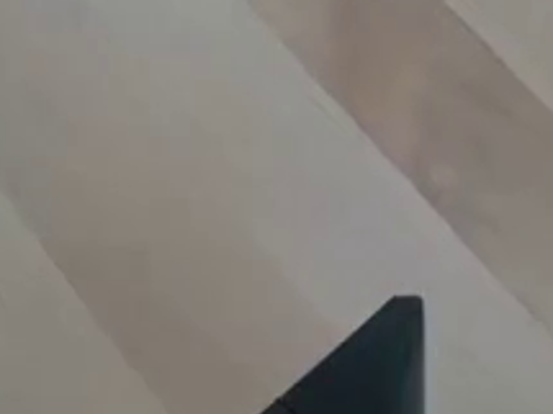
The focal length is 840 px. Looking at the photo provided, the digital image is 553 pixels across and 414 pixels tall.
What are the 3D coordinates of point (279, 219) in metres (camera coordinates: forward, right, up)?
(0.249, 0.002, -0.004)

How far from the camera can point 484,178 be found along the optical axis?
9.53 inches

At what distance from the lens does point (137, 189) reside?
0.855 feet

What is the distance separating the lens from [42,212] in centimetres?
26.4

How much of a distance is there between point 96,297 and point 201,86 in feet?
0.232

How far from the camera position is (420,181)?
245 millimetres

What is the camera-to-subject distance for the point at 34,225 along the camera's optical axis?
0.861ft

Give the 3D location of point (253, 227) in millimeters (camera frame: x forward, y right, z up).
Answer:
(250, -6, -6)

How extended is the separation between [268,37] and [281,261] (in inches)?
2.91

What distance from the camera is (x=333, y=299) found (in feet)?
0.781

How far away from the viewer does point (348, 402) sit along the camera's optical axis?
0.075 metres

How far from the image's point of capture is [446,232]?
0.782 ft

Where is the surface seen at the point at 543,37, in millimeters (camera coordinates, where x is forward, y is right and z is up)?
(254, 84, 53)

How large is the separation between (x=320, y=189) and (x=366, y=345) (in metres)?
0.163

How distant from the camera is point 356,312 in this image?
0.235 metres

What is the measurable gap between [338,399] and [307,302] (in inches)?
6.46
